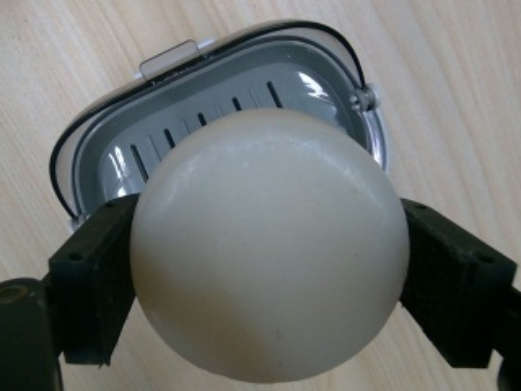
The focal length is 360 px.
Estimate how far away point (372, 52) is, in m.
0.18
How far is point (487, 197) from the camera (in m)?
0.20
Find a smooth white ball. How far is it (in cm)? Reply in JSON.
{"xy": [271, 240], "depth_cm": 7.4}
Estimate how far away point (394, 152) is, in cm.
18.9
